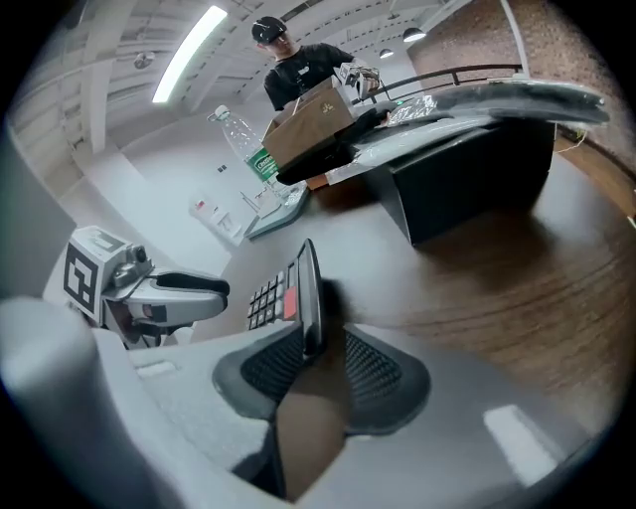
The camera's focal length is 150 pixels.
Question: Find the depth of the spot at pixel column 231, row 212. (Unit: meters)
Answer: 2.434 meters

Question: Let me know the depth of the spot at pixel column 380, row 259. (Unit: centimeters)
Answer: 15.9 centimeters

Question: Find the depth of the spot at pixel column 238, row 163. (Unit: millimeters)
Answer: 2670 millimeters

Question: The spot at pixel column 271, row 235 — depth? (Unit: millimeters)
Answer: 371 millimeters

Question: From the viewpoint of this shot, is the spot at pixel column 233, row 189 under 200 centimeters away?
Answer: No

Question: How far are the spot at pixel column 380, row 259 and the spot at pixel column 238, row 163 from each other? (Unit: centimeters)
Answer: 360.8 centimeters

